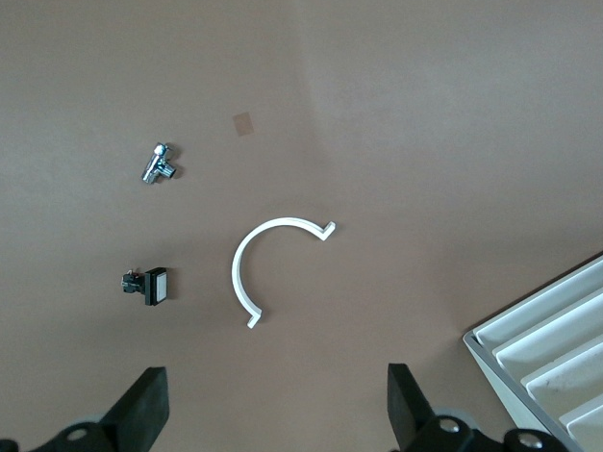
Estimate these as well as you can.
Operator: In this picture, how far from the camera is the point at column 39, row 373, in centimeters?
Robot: The point at column 39, row 373 sits about 58.8 centimeters away.
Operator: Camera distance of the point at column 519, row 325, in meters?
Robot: 0.553 meters or so.
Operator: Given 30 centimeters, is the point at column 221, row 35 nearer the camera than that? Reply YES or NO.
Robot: NO
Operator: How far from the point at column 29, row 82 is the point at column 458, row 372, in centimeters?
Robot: That's roughly 77.0 centimeters.
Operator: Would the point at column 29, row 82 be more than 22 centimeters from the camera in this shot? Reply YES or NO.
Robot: YES
